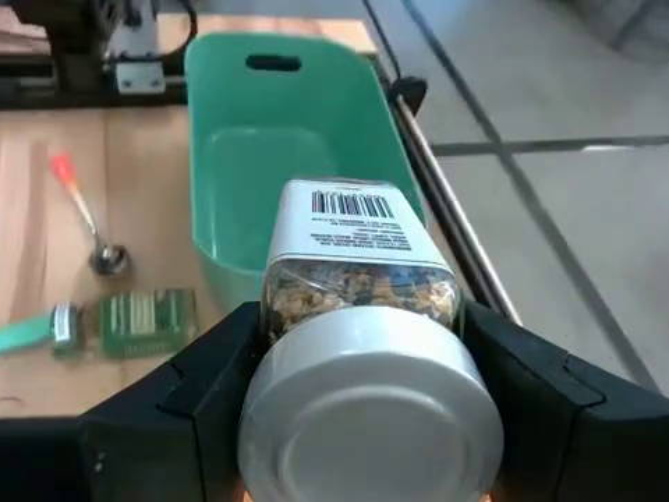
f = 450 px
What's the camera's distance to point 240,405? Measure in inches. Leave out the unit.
3.1
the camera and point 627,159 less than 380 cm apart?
Yes
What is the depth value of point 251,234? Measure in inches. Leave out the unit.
18.2
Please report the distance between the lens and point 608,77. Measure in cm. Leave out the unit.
265.4
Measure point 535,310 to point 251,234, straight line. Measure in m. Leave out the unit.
1.426
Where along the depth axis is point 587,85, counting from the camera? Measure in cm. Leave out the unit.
255.0
